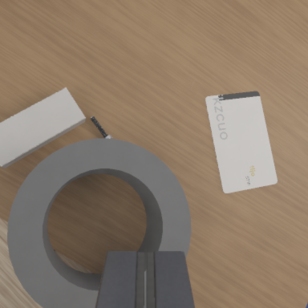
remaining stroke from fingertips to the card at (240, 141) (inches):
7.5
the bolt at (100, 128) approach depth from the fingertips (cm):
16.8
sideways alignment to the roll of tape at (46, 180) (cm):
6.2 left
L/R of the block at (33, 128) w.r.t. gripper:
left
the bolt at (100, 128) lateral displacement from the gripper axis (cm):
3.6 left
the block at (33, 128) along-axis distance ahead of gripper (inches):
5.9
